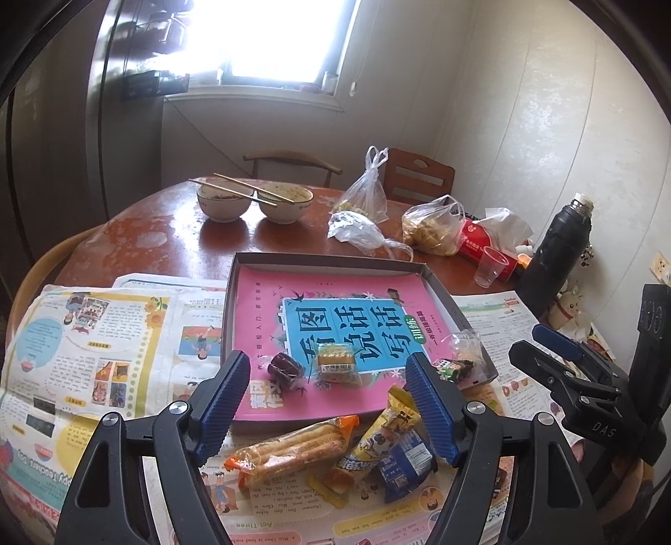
Along the camera's depth axis, how much farther is the dark round snack @ (285, 366) than the orange packet @ (294, 451)? [mm]
Answer:
64 mm
closer to camera: the round wooden table @ (168, 243) or the point at (146, 390)?
Answer:
the point at (146, 390)
From the camera's point of view, is the shallow grey tray @ (438, 288) or the blue packet @ (409, 465) farther away?
Answer:
the shallow grey tray
